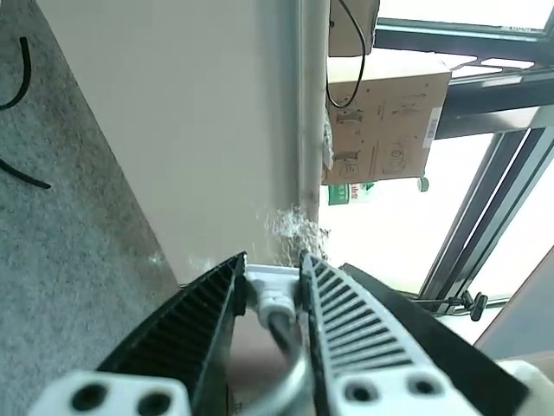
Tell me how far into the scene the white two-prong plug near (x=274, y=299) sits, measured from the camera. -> Roughly 11.9 centimetres from the viewpoint.
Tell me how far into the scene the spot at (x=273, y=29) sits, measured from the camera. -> Roughly 38.9 centimetres from the viewpoint.
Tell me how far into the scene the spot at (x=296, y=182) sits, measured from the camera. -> Roughly 53.9 centimetres from the viewpoint.
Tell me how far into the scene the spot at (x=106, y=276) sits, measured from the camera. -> Roughly 43.8 centimetres from the viewpoint.
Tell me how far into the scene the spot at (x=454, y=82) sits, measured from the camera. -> Roughly 51.4 centimetres from the viewpoint.
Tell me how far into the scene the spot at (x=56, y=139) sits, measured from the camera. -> Roughly 37.1 centimetres from the viewpoint.
